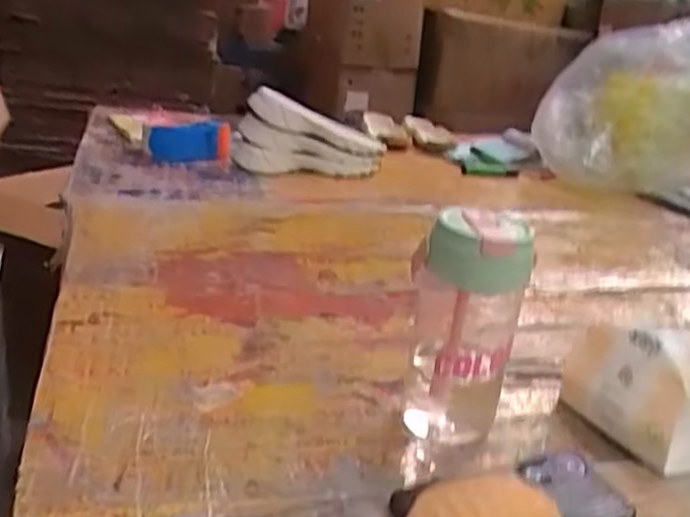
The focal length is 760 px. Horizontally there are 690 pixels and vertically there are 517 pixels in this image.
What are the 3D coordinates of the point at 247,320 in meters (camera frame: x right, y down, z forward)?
(-0.101, 0.064, 0.790)

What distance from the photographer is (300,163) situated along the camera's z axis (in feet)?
4.656

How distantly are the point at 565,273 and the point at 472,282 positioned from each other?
48.9cm

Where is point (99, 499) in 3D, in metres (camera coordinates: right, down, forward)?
(-0.169, 0.166, 0.528)

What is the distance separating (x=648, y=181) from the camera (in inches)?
57.45

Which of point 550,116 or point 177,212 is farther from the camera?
point 550,116

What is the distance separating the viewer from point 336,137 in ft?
4.636

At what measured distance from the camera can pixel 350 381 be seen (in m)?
0.710

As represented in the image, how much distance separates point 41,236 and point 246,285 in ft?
3.857

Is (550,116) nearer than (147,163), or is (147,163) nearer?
(147,163)

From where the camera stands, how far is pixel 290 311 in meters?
0.840

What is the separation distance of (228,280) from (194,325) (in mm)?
135

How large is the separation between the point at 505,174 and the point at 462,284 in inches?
39.96

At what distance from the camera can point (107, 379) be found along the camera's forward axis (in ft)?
2.210

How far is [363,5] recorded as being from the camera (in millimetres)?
2548

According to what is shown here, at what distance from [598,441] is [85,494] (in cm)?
42.0

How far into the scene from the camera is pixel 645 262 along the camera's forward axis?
44.18 inches

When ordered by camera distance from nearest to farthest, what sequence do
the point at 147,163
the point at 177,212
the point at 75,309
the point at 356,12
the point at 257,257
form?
the point at 75,309 < the point at 257,257 < the point at 177,212 < the point at 147,163 < the point at 356,12

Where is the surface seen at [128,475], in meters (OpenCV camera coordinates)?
(-0.157, 0.158, 0.555)

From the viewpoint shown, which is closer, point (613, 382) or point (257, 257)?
point (613, 382)

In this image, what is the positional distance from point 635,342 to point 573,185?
0.869 m

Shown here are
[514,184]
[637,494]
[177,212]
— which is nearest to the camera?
[637,494]

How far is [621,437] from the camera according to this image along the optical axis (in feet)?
2.055
